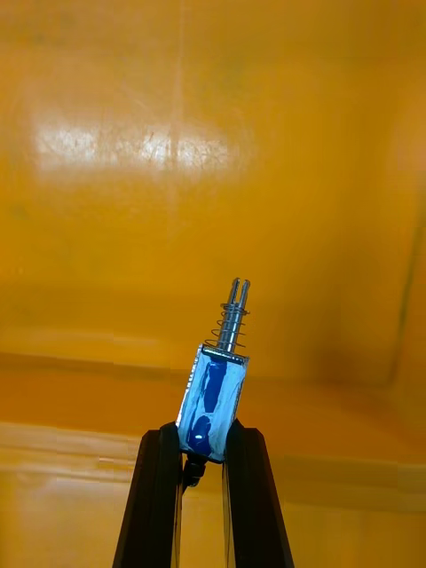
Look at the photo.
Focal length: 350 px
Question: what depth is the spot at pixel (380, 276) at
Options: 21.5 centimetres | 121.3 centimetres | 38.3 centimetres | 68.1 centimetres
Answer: 21.5 centimetres

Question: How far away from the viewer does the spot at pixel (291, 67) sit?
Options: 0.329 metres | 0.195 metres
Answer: 0.195 metres

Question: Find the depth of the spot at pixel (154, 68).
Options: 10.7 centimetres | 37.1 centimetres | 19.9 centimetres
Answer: 19.9 centimetres

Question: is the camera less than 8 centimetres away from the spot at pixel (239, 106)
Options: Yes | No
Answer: No

